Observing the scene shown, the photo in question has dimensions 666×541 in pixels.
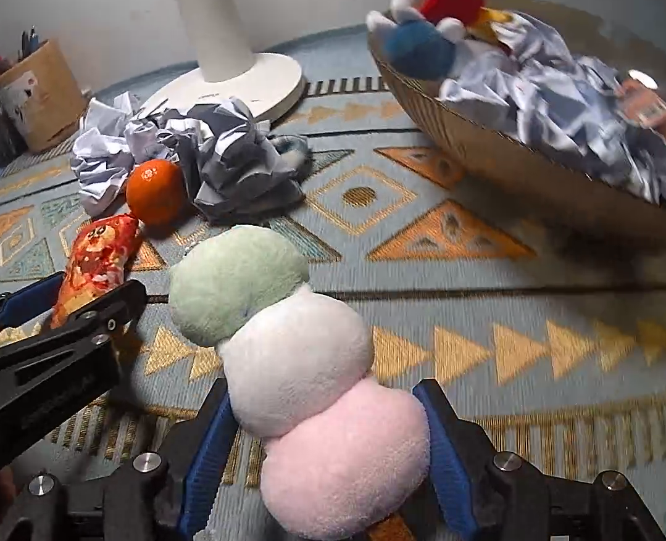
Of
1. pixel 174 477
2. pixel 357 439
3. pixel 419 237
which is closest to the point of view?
pixel 174 477

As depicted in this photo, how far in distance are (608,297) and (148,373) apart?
229 mm

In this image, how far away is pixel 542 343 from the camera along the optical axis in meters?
0.147

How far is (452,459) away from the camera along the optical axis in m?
0.078

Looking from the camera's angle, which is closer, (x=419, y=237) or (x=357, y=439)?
(x=357, y=439)

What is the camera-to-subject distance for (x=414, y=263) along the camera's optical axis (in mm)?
180

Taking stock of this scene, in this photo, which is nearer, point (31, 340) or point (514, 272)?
point (31, 340)

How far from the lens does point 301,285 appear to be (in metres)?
0.118

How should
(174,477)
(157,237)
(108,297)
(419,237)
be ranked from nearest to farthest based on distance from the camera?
(174,477), (108,297), (419,237), (157,237)

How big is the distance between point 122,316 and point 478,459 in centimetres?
16.0

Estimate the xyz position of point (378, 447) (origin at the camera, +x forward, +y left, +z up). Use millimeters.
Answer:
(88, -12, -44)

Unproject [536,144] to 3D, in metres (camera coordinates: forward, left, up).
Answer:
(0.132, -0.082, 0.052)

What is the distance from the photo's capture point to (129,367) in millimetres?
166

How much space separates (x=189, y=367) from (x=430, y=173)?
169mm

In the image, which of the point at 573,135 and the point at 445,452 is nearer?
the point at 445,452

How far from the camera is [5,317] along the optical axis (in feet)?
0.479

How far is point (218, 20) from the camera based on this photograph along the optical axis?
25.7cm

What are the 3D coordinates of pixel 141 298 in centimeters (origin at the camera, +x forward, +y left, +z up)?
(18.4, 10.2, -1.4)

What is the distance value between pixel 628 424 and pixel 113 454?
232 mm

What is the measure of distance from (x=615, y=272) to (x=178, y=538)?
0.700 ft

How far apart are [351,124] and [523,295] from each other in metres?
0.166

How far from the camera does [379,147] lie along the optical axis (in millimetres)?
237

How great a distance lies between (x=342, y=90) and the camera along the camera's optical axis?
0.941 ft
